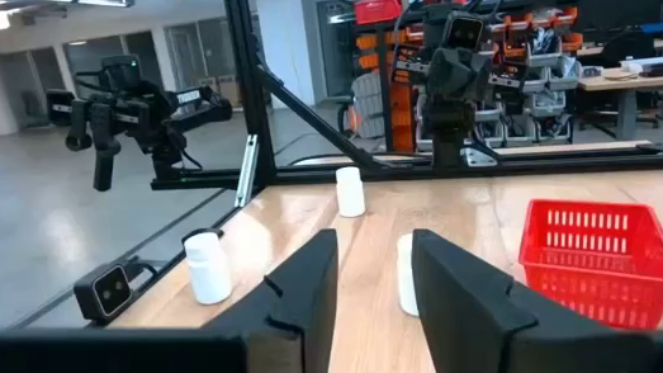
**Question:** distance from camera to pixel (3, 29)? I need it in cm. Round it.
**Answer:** 444

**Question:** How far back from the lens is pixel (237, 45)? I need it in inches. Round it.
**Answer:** 30

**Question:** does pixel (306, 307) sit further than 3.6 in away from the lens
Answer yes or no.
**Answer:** No.

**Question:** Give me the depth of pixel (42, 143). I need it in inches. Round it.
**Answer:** 206

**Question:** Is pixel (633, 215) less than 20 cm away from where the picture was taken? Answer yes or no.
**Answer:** No.

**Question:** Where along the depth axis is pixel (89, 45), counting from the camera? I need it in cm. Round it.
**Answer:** 463

